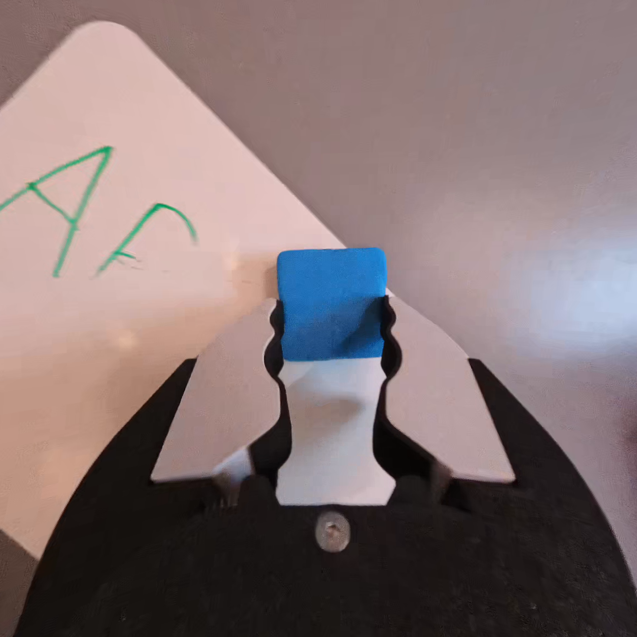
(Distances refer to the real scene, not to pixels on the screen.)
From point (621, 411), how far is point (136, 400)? about 26.0 cm
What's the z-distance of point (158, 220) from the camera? about 15.6 cm
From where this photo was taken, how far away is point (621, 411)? about 15.4 cm
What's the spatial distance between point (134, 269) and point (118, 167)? about 5.0 cm
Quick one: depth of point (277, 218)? about 15.4 cm
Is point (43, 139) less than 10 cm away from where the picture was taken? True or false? false
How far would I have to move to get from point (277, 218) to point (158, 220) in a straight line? about 6.0 cm
